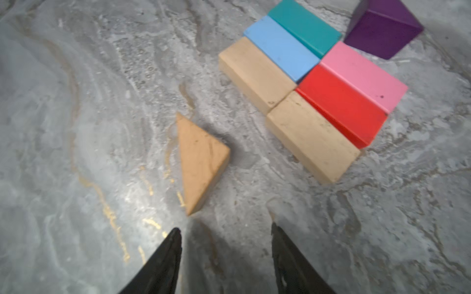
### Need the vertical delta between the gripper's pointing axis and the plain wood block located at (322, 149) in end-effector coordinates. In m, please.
0.035 up

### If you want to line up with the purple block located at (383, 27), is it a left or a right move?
right

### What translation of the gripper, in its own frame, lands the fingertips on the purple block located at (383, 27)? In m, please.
0.125 to the right, 0.107 up and 0.097 forward

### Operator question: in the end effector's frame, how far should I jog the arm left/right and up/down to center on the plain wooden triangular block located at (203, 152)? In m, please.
0.016 to the left and 0.040 up

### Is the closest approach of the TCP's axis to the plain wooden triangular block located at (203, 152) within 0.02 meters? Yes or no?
No.

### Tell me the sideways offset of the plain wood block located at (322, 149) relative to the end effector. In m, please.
0.063 to the right

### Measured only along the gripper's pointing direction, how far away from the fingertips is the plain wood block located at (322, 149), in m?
0.036

